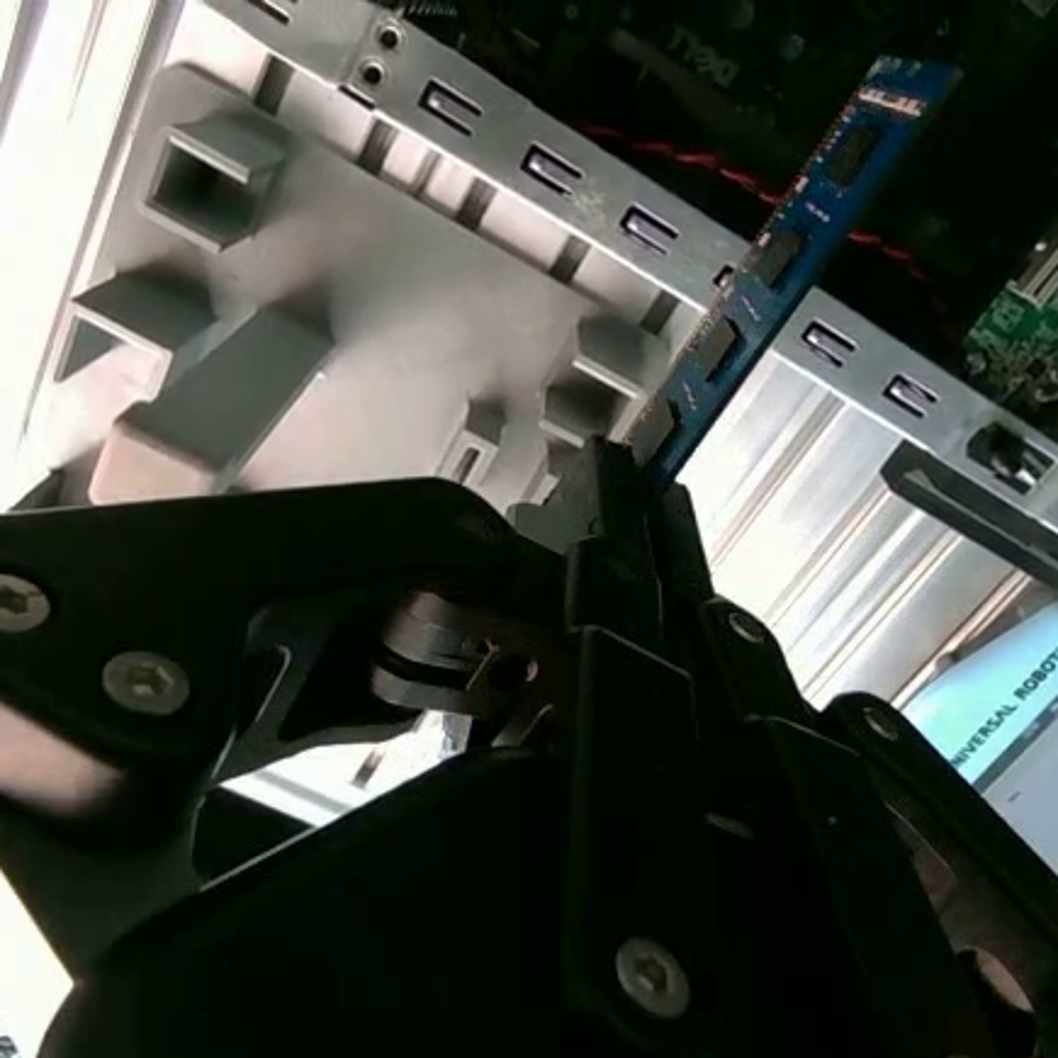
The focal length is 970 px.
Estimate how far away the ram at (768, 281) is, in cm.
14.0
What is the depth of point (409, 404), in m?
0.380
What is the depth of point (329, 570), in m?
0.099
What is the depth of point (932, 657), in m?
0.440
